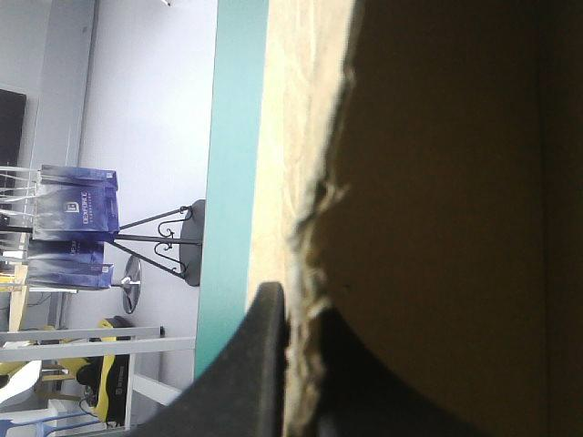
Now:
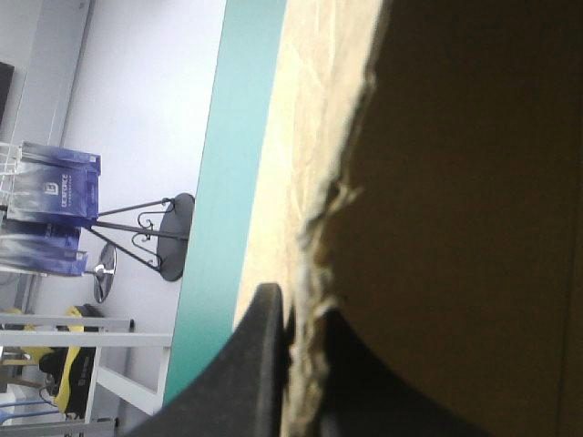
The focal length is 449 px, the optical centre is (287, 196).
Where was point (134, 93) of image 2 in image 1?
[143, 107]
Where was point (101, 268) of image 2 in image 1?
[128, 279]
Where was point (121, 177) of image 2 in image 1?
[138, 189]
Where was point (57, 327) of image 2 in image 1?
[91, 339]
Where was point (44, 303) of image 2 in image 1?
[76, 318]
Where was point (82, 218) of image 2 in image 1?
[104, 232]
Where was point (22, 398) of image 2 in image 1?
[63, 411]
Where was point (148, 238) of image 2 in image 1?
[169, 246]
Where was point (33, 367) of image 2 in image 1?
[71, 380]
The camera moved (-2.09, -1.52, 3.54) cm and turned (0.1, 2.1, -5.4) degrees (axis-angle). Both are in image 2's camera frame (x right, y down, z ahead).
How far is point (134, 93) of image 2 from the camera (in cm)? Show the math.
Match in image 1: (143, 107)
Lens distortion: small
Without the rotation = (143, 107) rotated by (-0.1, -2.1, 5.4) degrees = (134, 93)
Parallax in x = 134 - 134 = 0 px, too small to triangulate
Depth: about 390.7 cm
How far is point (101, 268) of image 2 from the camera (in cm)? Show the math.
Match in image 1: (128, 279)
Lens distortion: small
Without the rotation = (128, 279) rotated by (-0.1, -2.1, 5.4) degrees = (102, 265)
Parallax in y = 265 - 268 = -3 px, too small to triangulate
Depth: about 386.9 cm
